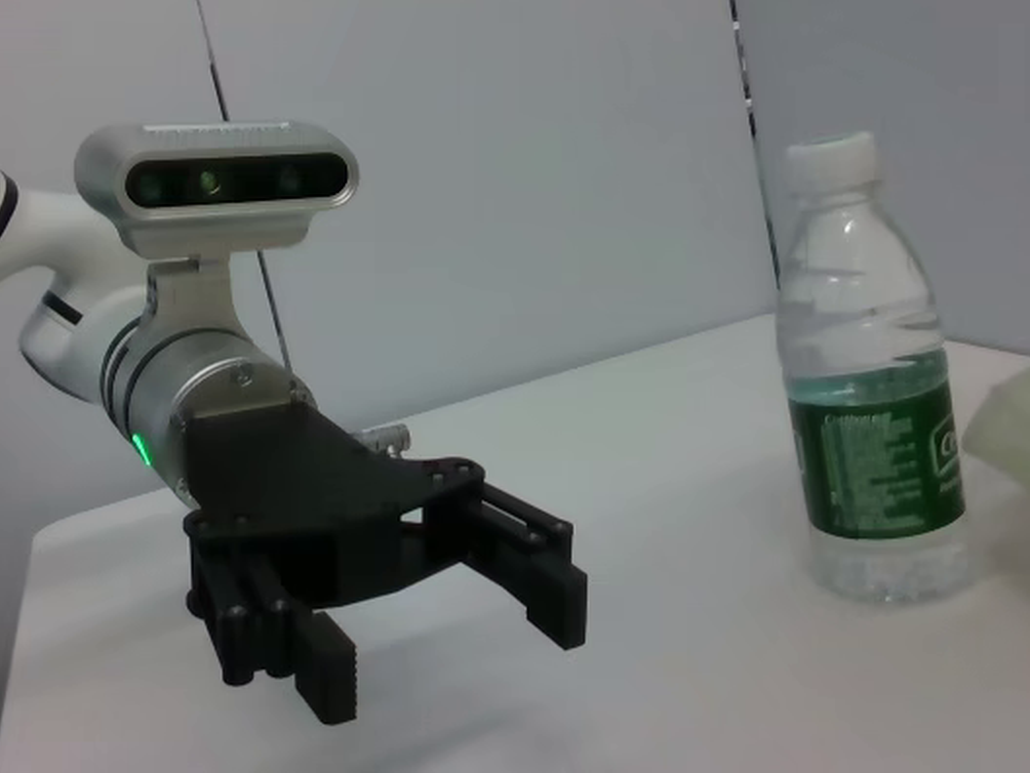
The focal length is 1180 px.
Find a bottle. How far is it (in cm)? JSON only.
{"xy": [859, 338], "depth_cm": 42.9}
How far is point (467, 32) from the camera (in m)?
0.86
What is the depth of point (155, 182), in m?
0.37
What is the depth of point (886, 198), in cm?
80.1
